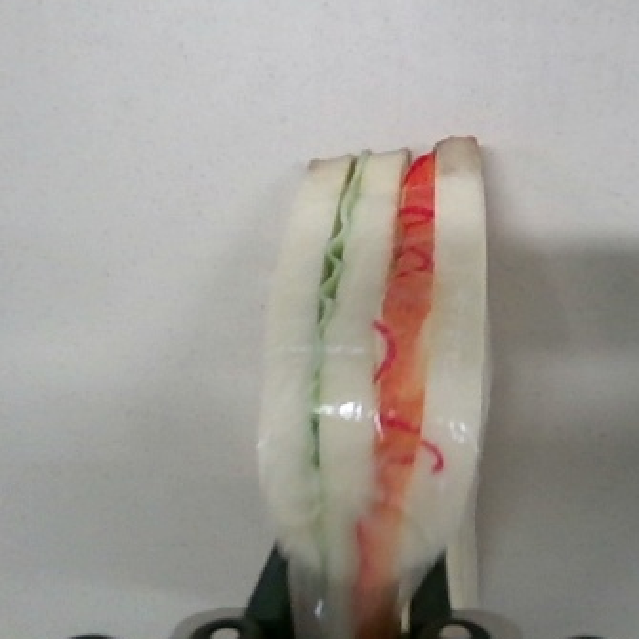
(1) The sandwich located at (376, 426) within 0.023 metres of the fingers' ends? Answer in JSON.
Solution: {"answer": false}
